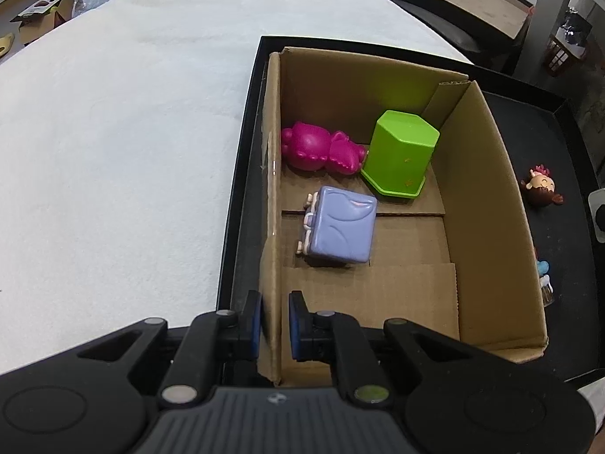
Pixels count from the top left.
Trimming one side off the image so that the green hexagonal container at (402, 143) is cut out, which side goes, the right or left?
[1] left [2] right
2
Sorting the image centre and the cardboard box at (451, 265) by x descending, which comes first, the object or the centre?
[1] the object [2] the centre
1
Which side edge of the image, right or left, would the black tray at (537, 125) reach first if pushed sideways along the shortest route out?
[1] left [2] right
2
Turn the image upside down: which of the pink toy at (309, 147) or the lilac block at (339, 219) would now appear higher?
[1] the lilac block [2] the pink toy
1
